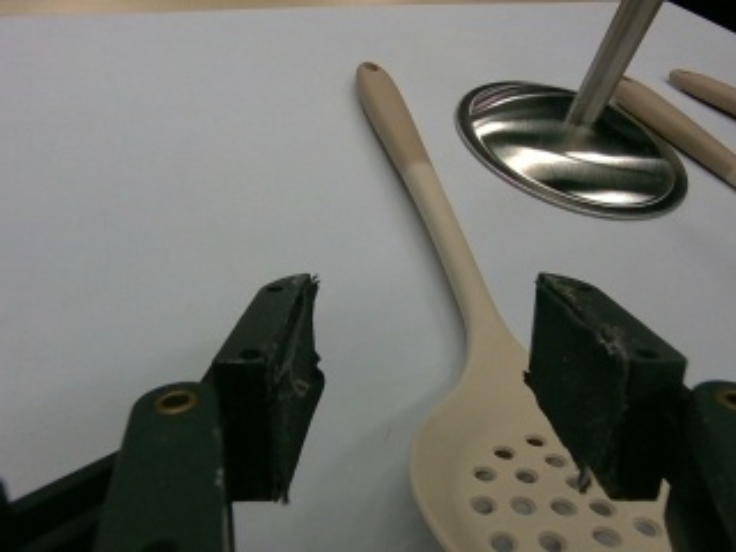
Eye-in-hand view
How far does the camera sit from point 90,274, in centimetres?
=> 18.2
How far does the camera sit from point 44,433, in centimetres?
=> 14.1
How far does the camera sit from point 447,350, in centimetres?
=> 18.4
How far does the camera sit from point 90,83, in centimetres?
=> 27.2
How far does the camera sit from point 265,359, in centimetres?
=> 6.9
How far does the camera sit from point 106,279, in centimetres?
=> 18.2
